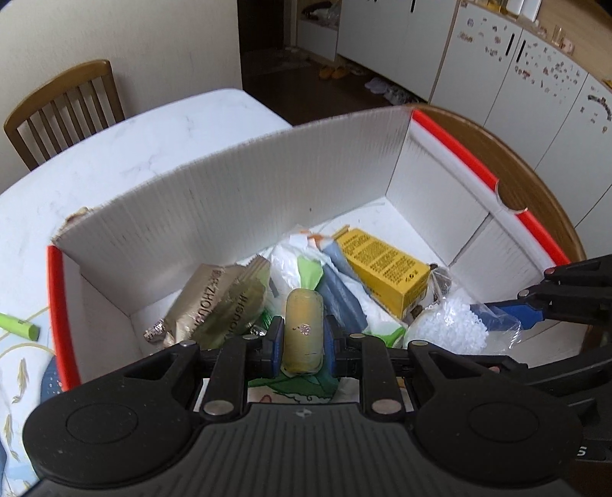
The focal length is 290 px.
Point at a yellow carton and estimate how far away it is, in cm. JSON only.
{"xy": [386, 272], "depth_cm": 17.9}
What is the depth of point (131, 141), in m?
0.34
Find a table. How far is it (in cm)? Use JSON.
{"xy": [134, 145], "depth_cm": 33.0}
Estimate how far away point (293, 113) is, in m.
1.72
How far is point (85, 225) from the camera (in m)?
0.13
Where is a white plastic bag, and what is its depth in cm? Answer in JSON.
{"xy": [295, 256], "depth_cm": 18.8}
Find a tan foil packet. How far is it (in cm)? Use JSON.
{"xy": [218, 306], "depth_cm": 15.9}
